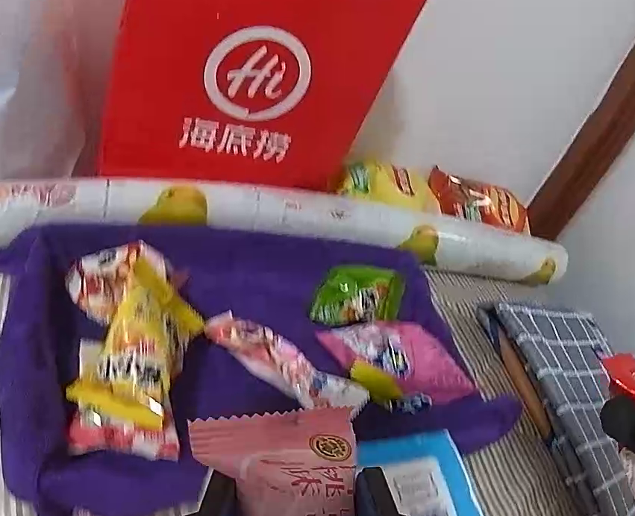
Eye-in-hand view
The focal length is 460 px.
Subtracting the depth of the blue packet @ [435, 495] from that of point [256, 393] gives seventy-four millimetres.
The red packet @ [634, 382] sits one hundred sixty-seven millimetres from the camera.
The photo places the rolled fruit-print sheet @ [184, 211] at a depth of three hundred fifty-one millimetres.
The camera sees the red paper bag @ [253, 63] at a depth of three hundred forty millimetres.
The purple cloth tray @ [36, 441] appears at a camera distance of one hundred eighty-six millimetres.
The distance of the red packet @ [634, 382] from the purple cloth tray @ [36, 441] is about two hundred ninety-one millimetres.
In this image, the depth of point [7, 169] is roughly two hundred ninety-three millimetres.
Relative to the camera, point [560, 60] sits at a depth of five hundred sixty-six millimetres.
